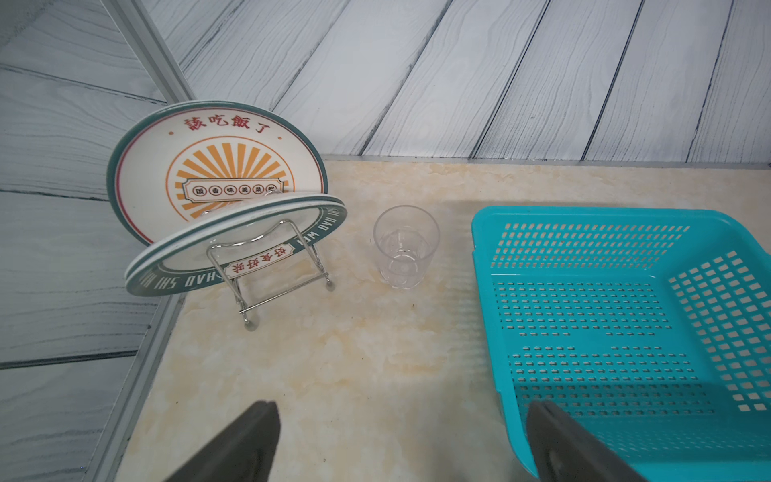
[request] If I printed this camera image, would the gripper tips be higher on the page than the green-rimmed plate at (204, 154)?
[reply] no
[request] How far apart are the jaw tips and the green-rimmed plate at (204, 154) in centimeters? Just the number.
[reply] 28.5
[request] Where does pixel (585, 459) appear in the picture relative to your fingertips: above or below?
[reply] below
